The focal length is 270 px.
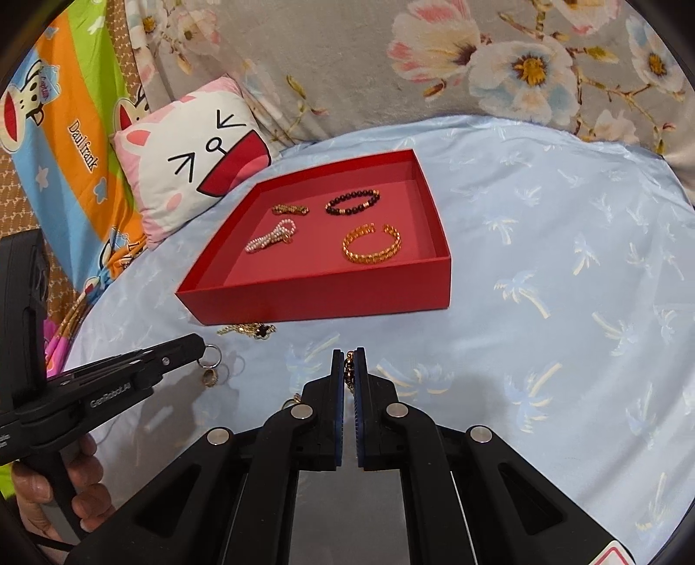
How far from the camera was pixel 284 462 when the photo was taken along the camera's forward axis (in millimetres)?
54

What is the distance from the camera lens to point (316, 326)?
0.718ft

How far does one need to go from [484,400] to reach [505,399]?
0.046 ft

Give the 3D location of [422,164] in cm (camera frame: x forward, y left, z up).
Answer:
(38.3, -11.6, 20.3)

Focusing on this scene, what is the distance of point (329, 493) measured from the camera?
0.13 metres

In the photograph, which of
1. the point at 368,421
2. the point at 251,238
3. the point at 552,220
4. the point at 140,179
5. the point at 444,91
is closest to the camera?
the point at 368,421

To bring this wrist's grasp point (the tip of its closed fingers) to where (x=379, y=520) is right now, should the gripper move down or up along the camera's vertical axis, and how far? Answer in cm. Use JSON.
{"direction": "down", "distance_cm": 8.9}

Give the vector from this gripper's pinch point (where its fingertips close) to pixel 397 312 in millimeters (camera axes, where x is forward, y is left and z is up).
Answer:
(76, -36, 21)

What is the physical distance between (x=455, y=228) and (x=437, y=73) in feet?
1.15

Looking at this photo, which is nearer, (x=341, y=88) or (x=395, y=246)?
(x=395, y=246)

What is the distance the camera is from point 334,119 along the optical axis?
0.51m

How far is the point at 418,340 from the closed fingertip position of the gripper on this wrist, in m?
0.07

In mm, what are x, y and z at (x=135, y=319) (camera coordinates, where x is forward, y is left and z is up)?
(305, 316, -40)

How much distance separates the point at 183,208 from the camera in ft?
1.53

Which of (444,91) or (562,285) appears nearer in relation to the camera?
(562,285)

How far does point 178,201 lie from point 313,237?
14.40 inches

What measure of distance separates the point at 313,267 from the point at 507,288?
18.4 centimetres

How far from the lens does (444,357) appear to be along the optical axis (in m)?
0.17

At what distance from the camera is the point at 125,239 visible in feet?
1.54

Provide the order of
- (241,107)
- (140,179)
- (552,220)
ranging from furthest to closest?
(241,107) → (140,179) → (552,220)

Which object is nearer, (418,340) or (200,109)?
(418,340)

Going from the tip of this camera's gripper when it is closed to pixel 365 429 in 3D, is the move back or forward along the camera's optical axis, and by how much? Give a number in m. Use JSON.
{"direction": "back", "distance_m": 0.059}

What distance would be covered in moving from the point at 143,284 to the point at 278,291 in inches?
13.91

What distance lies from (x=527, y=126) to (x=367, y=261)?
425mm

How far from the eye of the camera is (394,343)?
190 millimetres

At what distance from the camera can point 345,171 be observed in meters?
0.36

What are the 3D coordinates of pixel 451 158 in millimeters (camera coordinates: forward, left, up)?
(367, -162, 212)
